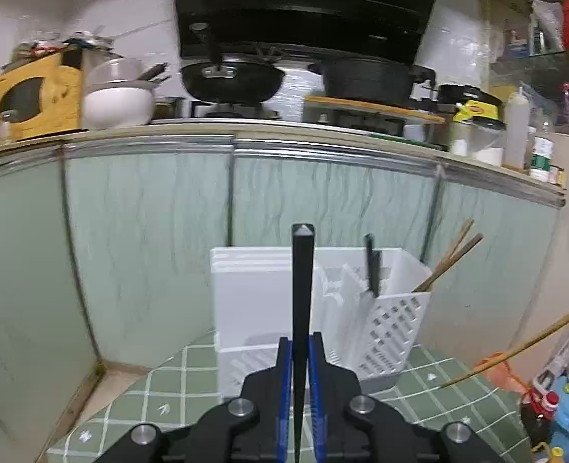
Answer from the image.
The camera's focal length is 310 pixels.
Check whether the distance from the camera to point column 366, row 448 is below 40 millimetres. No.
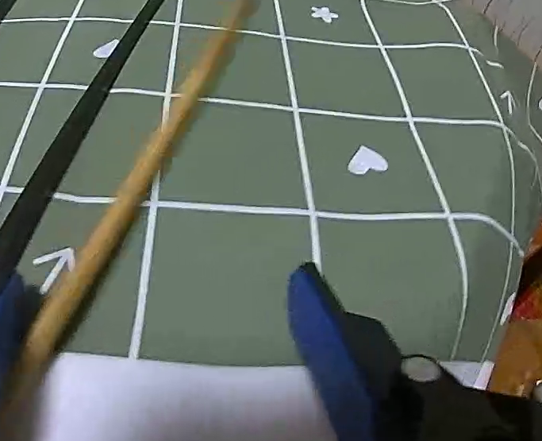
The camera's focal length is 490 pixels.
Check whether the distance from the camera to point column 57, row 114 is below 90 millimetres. No.
